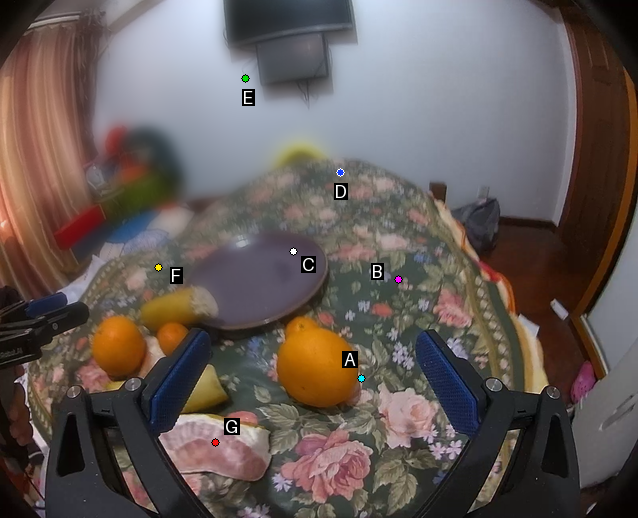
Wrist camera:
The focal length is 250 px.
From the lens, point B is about 301 millimeters away.
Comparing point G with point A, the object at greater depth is point A.
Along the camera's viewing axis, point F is 357 millimeters out.
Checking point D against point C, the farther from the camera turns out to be point D.
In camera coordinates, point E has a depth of 1145 millimeters.
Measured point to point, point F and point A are 355 millimeters apart.
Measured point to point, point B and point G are 268 millimeters apart.
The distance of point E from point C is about 1417 millimeters.
